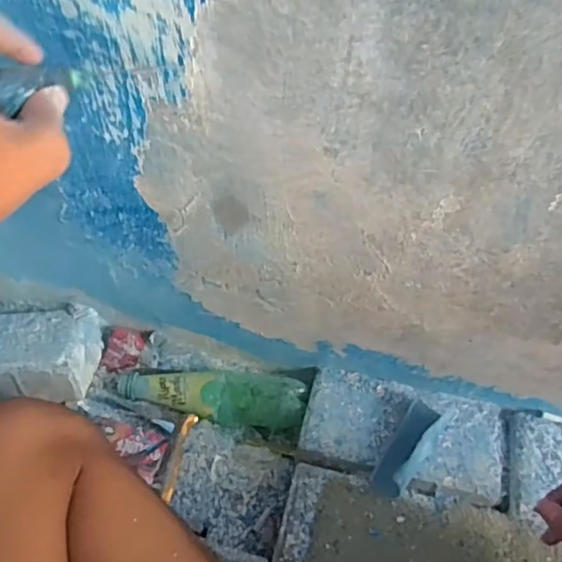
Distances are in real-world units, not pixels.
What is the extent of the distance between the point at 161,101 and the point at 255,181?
9.3 cm

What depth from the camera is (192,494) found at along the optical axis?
0.636m

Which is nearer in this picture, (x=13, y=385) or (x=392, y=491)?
(x=392, y=491)

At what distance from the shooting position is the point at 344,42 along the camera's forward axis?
34.5cm

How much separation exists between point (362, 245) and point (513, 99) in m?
0.177

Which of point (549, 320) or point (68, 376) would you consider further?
point (68, 376)

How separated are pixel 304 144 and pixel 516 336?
28.1 centimetres

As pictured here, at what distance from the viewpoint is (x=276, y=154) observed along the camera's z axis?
43.1cm

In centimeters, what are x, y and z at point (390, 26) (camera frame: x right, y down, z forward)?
(6.2, -14.4, 33.0)

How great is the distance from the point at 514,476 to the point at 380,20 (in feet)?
1.594

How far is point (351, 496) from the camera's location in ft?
1.897

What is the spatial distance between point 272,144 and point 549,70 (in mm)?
186

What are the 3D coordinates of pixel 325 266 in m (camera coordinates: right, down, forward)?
(0.040, -0.013, 0.527)

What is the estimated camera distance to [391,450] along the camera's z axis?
60.0 centimetres

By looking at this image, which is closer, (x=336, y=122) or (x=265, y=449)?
(x=336, y=122)

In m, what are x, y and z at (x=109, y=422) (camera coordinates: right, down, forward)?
(-0.193, 0.159, 0.656)

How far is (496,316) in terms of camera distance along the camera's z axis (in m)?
0.524

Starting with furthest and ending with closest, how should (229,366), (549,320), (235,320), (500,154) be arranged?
(229,366) > (235,320) > (549,320) > (500,154)

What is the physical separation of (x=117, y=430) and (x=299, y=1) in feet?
1.610

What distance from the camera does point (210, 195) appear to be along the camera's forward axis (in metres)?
0.491

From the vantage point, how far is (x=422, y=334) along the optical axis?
1.890 feet

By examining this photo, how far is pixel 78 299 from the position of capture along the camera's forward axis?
717mm

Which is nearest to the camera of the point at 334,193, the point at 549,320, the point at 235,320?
the point at 334,193
